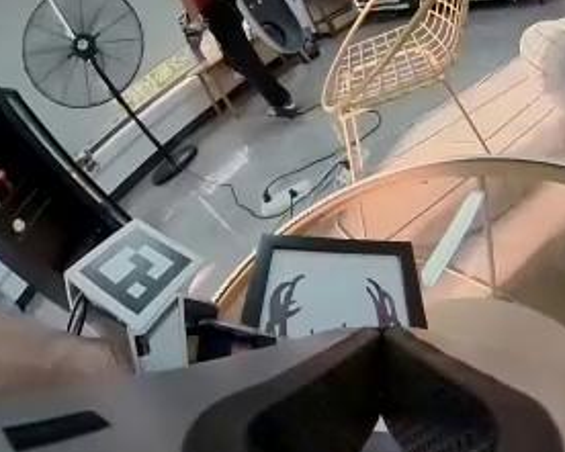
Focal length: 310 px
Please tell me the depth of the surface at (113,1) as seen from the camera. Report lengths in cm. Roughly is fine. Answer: roughly 176 centimetres
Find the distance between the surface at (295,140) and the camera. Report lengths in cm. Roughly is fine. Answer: roughly 168 centimetres
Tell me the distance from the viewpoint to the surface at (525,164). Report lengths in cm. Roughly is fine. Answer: roughly 26 centimetres
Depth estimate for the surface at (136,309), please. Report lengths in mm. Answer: roughly 182 millimetres
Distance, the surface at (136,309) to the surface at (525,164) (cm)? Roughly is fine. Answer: roughly 37 centimetres
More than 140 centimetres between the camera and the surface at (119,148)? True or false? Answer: true
